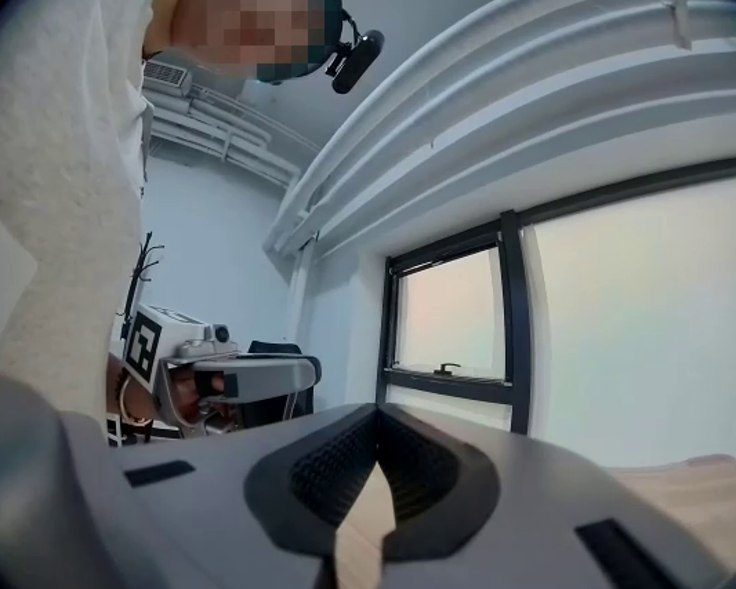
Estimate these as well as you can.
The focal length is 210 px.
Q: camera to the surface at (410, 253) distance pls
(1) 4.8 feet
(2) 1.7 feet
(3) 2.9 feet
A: 1
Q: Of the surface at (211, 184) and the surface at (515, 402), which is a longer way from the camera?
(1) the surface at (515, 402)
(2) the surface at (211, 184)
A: 2
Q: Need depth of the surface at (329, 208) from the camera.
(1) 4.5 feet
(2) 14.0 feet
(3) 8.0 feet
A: 1
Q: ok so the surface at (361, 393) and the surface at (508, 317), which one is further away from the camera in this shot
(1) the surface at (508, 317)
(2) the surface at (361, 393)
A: 2
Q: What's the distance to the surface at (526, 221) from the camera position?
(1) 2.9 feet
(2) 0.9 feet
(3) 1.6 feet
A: 1
